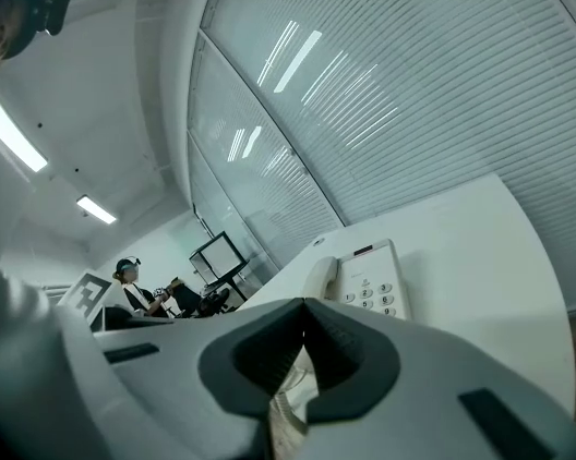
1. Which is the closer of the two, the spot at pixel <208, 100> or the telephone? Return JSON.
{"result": "telephone"}
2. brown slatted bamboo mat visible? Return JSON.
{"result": false}
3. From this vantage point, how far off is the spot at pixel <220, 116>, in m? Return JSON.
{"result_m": 1.024}
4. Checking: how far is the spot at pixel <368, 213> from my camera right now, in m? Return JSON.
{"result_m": 0.651}
